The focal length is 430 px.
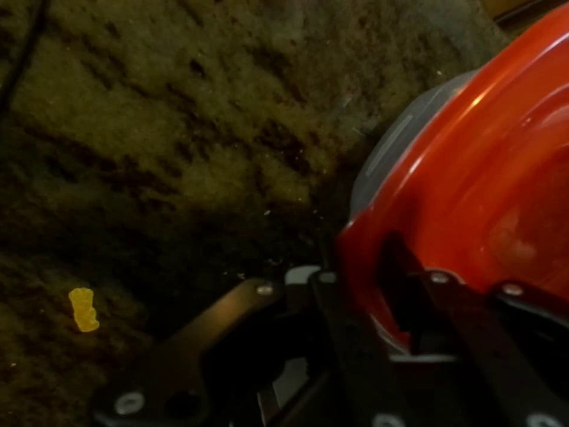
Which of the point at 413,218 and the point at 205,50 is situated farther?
the point at 205,50

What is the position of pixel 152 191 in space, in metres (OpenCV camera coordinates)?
(-0.075, -0.013, 0.244)

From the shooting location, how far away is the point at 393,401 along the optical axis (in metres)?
0.073

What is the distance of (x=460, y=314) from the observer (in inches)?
4.06

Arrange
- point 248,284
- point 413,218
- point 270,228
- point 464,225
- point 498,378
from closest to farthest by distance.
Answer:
point 498,378 → point 248,284 → point 413,218 → point 464,225 → point 270,228

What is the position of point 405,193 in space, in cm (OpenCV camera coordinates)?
(4.3, -0.7, 15.6)

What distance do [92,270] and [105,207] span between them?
0.042 m

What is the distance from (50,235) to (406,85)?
0.219 metres

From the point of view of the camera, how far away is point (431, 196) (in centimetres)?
16.5

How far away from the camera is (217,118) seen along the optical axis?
0.234 m

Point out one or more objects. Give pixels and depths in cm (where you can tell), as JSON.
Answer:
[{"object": "bowl", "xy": [395, 142]}, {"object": "lid", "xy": [564, 196], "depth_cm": 19.9}]

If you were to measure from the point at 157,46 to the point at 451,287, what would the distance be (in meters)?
0.175

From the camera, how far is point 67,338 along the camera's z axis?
0.898ft

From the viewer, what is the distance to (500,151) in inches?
6.87

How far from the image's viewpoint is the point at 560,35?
0.149 meters

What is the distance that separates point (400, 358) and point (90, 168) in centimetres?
19.5

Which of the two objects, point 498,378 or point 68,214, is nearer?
point 498,378

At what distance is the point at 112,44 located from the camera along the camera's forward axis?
0.209m
